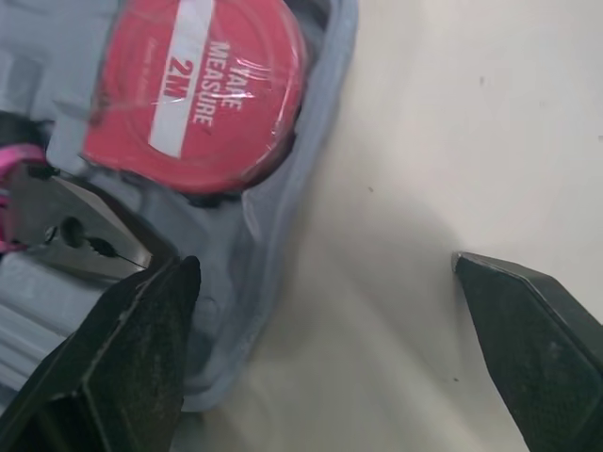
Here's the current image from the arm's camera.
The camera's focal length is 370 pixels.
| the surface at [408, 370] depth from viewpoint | 101 mm. |
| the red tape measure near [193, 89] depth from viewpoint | 85 mm. |
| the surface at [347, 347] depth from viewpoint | 103 mm. |
